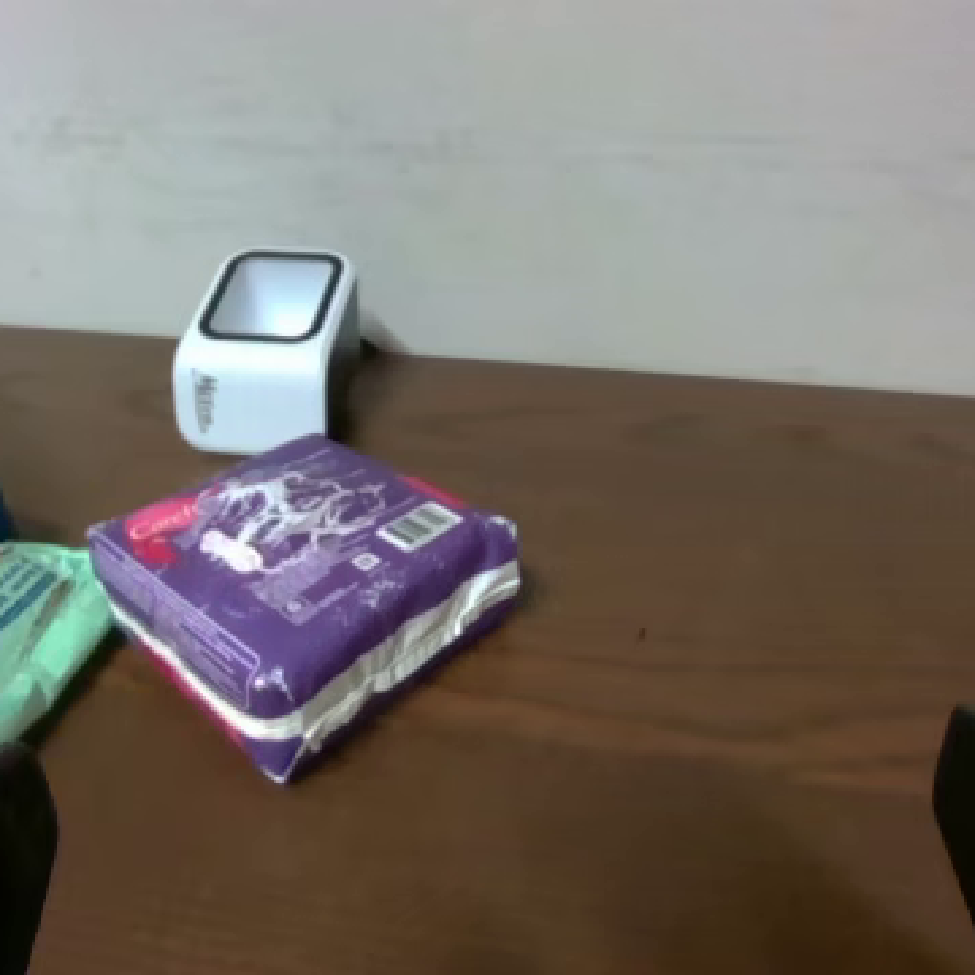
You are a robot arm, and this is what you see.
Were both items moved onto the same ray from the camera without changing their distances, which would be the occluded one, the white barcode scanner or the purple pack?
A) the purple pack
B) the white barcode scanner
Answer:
B) the white barcode scanner
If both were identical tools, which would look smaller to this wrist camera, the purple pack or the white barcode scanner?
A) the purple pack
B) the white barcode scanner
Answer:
B) the white barcode scanner
